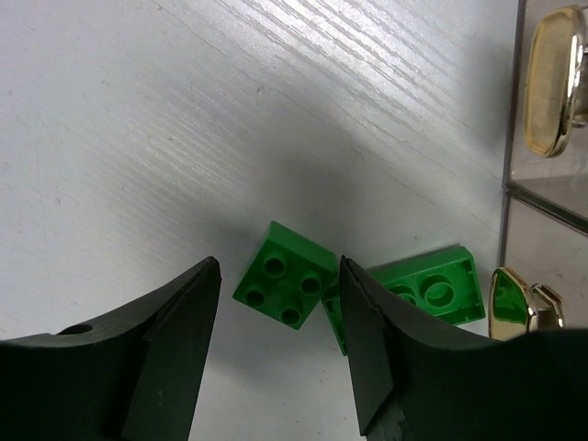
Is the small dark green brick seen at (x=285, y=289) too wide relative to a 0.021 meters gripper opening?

yep

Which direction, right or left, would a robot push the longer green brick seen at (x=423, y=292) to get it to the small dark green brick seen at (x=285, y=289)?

left

